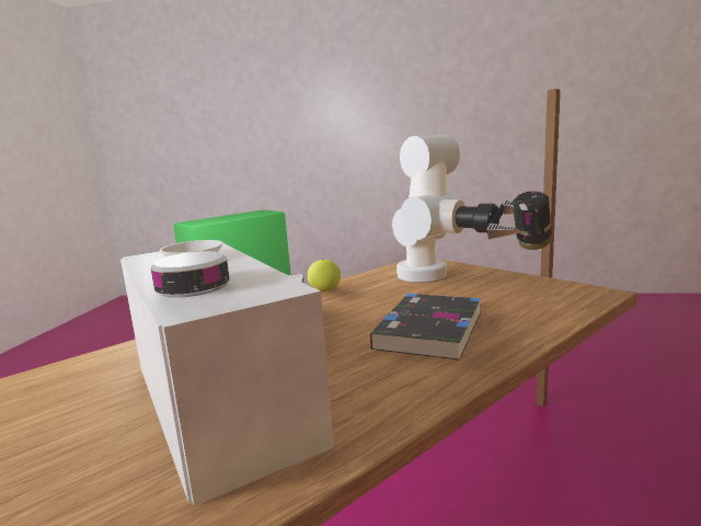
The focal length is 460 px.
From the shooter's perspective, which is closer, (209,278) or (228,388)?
(228,388)

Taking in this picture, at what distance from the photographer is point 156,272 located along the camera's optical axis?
20.19 inches

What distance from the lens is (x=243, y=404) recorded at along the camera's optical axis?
0.480 m

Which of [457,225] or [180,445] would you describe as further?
[457,225]

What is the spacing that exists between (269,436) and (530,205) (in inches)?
25.97

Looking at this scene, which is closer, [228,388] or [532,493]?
[228,388]

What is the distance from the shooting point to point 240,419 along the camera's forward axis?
0.481 m

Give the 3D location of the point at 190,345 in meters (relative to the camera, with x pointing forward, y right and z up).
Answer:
(0.441, -0.152, -0.078)

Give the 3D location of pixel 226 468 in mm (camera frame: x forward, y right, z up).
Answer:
(483, -129, -213)

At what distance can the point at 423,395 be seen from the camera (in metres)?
0.652

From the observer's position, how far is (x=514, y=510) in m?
1.577

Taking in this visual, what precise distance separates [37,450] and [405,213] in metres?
0.798

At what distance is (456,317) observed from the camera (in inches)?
33.41

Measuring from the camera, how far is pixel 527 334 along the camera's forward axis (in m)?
0.828

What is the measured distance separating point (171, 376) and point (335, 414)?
0.824 feet

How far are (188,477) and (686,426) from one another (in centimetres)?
221.9

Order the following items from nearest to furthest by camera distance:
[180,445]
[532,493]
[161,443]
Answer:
[180,445], [161,443], [532,493]

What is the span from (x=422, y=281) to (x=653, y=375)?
74.88 inches

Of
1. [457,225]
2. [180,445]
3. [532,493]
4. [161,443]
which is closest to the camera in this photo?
[180,445]

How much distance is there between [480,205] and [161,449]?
75.4 centimetres

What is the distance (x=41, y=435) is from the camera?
24.18 inches

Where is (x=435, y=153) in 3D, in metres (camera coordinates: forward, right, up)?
(1.073, 0.196, 0.252)

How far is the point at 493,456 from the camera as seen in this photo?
6.072 ft
